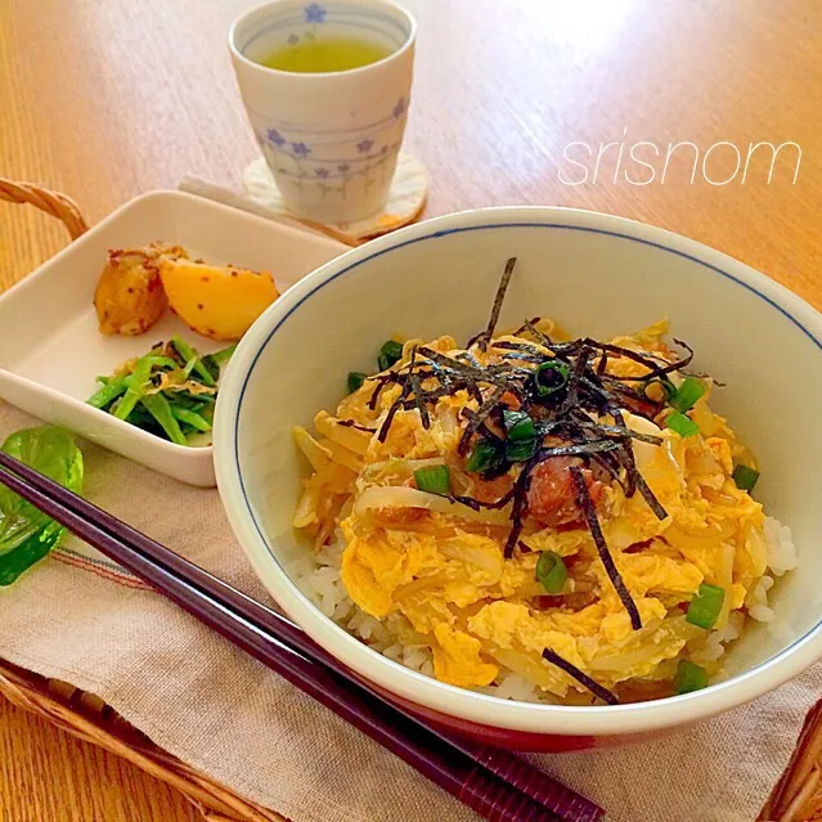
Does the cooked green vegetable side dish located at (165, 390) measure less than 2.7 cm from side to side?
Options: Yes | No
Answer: No
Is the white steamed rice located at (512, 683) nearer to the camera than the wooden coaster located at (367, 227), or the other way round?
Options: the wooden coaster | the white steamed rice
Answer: the white steamed rice
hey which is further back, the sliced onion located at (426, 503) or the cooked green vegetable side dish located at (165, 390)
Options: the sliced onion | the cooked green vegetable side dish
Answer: the cooked green vegetable side dish
